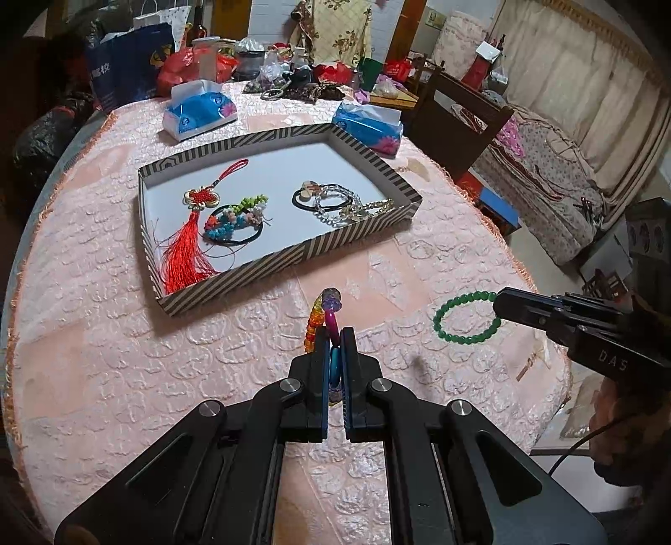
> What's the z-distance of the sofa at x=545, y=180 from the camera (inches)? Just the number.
72.8
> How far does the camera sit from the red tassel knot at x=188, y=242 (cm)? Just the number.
25.0
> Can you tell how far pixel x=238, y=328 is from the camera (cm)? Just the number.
22.0
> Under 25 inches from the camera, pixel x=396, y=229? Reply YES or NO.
YES
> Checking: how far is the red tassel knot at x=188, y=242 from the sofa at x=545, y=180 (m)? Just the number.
2.997
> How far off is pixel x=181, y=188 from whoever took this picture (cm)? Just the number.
29.8
